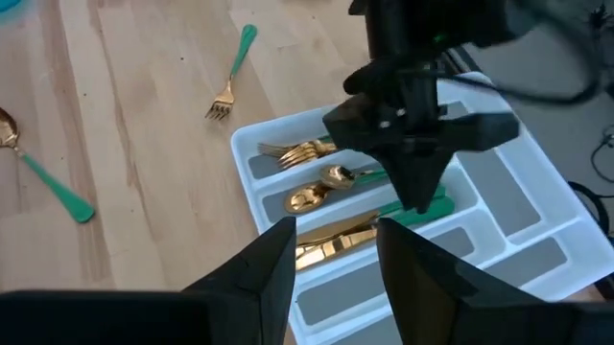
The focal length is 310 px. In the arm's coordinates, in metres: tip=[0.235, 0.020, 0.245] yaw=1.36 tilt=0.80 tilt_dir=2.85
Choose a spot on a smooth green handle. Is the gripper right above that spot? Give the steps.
Smooth green handle: at (80, 209)
Going straight down, the gripper lands at: (299, 288)
Gap right in the picture ≈ -0.244 m
Gap up in the picture ≈ 0.077 m
Picture right, in the arm's axes = (cos(yaw), sin(yaw)) = (cos(1.36), sin(1.36)) = (0.209, 0.978)
Picture up, in the arm's axes = (-sin(yaw), cos(yaw)) = (-0.978, 0.209)
Move = gap right * picture right + gap up * picture up = -0.244 * (0.209, 0.978) + 0.077 * (-0.978, 0.209) = (-0.126, -0.223) m
Target = tip + move = (0.235, 0.020) + (-0.126, -0.223) = (0.109, -0.203) m
Distance to move = sqrt((-0.126)^2 + (-0.223)^2) = 0.256 m
Lined up (within 0.02 m)? 0.256 >= 0.02, so no
